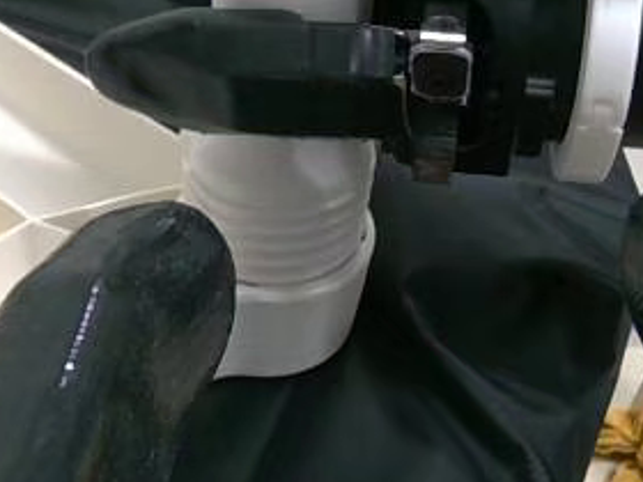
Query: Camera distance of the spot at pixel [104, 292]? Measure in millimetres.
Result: 75 mm
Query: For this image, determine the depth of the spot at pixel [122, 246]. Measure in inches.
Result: 3.3 in
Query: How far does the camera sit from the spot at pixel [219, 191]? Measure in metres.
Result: 0.218 m
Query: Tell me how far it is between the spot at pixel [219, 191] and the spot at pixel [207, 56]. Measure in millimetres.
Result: 40 mm
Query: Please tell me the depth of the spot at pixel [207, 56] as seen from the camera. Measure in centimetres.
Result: 18.8 cm
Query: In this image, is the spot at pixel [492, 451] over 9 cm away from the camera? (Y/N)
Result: Y
